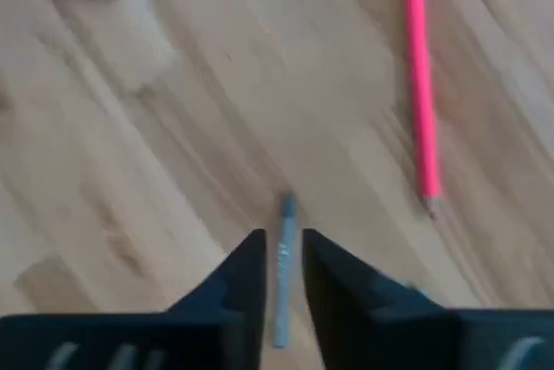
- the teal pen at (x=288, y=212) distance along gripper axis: 6.4cm
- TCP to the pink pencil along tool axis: 7.6cm
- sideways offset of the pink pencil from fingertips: 6.4cm right
